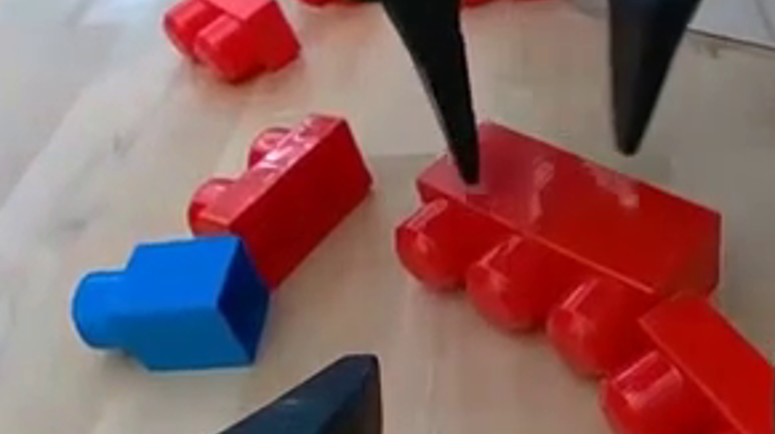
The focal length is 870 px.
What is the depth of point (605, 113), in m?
0.355
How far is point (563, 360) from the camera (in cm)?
26.8
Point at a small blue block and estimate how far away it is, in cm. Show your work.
Position in the image: (174, 310)
Opposite edges: (72, 312), (266, 298)
Span in the image = √((266 − 72)² + (312 − 298)²) = 195 px
Real span ≈ 6.2 cm
Depth = focal length × real span ÷ span in the image = 870 × 6.2 ÷ 195 = 27.7 cm
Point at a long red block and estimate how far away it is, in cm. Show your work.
Position in the image: (571, 243)
Opposite edges: (524, 329), (595, 165)
Span in the image = √((595 − 524)² + (329 − 165)²) = 179 px
Real span ≈ 5.8 cm
Depth = focal length × real span ÷ span in the image = 870 × 5.8 ÷ 179 = 28.2 cm
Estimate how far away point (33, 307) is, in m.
0.326
